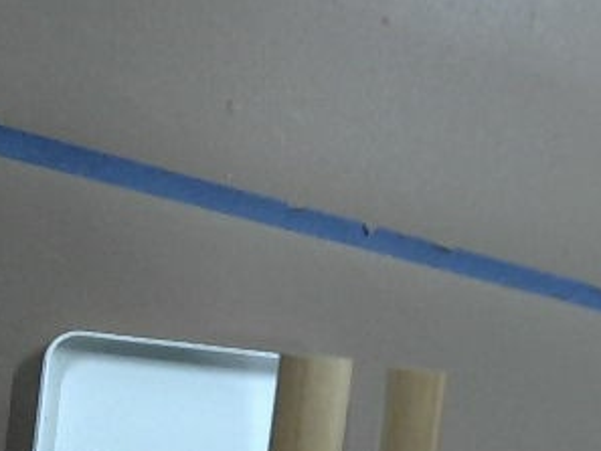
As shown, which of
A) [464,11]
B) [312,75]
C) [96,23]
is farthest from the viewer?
[464,11]

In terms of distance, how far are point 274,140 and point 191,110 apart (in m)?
0.032

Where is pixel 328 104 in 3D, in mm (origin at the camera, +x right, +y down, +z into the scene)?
(10, -44, 352)

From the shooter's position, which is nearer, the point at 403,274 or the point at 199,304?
the point at 199,304

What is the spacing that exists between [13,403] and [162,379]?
0.164ft

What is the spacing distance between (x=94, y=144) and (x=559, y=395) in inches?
8.22

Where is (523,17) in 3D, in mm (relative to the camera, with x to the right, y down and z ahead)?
(88, -82, 392)

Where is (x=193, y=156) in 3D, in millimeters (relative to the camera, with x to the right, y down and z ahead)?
(-37, -24, 329)

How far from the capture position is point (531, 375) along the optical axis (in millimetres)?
377

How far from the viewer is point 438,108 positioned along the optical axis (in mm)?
371

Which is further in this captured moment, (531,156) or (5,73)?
(531,156)

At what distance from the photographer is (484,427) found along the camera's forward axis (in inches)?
14.39

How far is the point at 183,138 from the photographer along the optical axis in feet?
1.077

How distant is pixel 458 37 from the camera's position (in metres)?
0.378

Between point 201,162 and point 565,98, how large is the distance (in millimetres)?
159

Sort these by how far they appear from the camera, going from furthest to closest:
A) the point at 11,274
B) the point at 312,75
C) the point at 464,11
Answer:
the point at 464,11 → the point at 312,75 → the point at 11,274

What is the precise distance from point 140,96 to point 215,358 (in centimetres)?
9.3

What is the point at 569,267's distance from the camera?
1.277ft

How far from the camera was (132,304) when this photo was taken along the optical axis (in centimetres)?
31.4

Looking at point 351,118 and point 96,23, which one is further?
point 351,118

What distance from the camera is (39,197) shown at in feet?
1.003

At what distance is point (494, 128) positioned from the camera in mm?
381

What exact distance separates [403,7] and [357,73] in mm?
34
